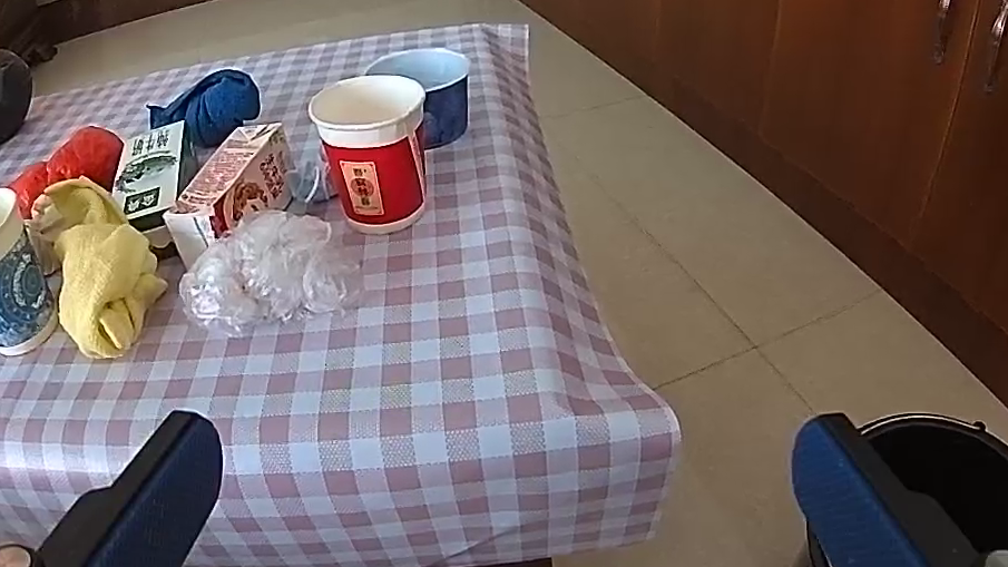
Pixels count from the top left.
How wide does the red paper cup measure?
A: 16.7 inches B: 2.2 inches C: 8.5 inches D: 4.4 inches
B
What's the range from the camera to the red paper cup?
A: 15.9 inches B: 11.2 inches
A
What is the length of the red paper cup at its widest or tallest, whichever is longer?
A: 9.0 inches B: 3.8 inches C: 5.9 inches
B
